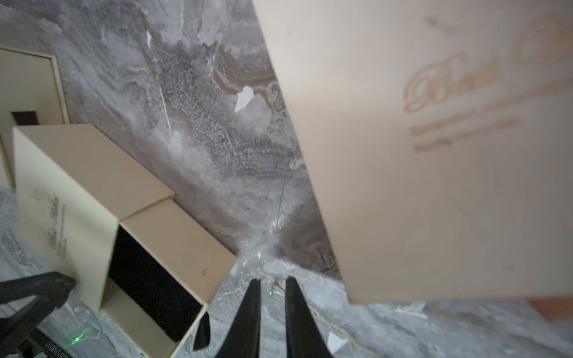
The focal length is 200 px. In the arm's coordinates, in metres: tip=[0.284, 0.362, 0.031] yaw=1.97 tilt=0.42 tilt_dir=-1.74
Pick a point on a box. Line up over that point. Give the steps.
Box: at (104, 225)
Where the gripper would land: (287, 267)
Gap right in the image ~ -0.081 m
Gap up in the image ~ 0.026 m
Image right, in the arm's axes = (cos(yaw), sin(yaw)) = (cos(1.97), sin(1.97)) = (-0.389, 0.921)
Image up, in the arm's axes = (-sin(yaw), cos(yaw)) = (-0.921, -0.389)
Move = gap right * image right + gap up * image up = -0.081 * (-0.389, 0.921) + 0.026 * (-0.921, -0.389) = (0.008, -0.085) m
Target = tip + move = (0.284, 0.362) + (0.008, -0.085) = (0.292, 0.277) m
Length of the move = sqrt(0.008**2 + (-0.085)**2) = 0.085 m
Lined up to begin with (within 0.02 m)? 0.085 >= 0.02, so no
